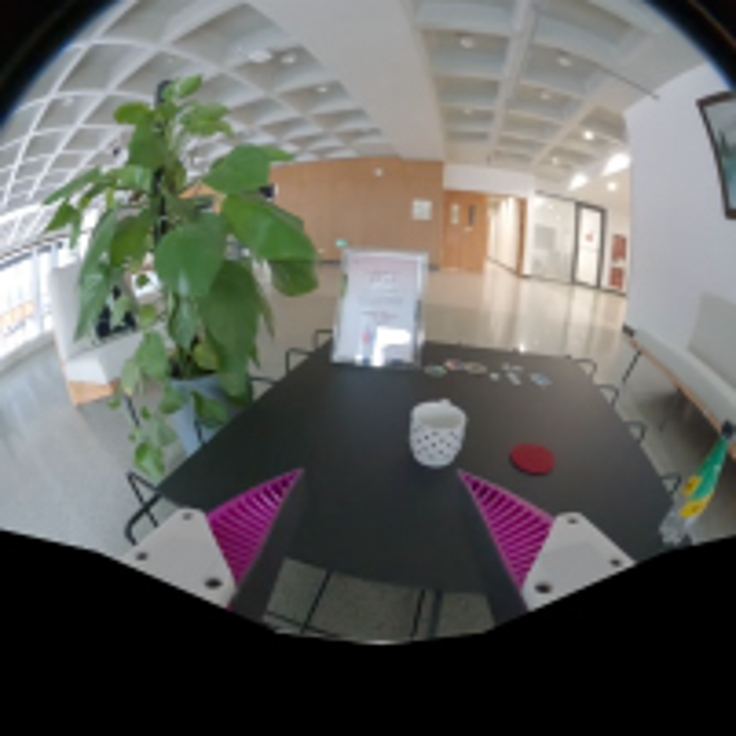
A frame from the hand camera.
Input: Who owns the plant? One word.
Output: Unknown
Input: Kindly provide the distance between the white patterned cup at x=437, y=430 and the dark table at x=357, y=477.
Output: About 14 centimeters, straight-line.
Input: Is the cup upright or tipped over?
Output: The cup is standing upright.
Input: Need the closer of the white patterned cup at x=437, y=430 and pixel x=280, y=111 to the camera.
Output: That's the white patterned cup at x=437, y=430.
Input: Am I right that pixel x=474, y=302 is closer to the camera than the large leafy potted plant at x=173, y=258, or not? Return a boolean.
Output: false
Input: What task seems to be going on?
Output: The gripper seems to be about to pick up the cup, perhaps to put it on the red coaster.
